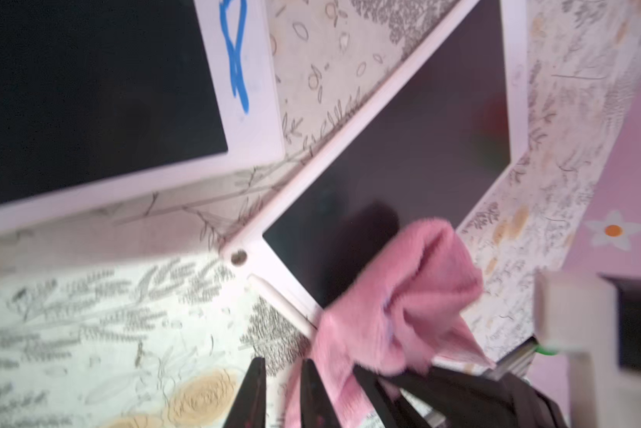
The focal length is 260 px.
On a round trip from its current spot to the drawing tablet located at (409, 142) and back, does the gripper's return leg head left in the camera view?
yes
From the camera's view, which way should the gripper move to get away from the drawing tablet located at (409, 142): left or right?
left
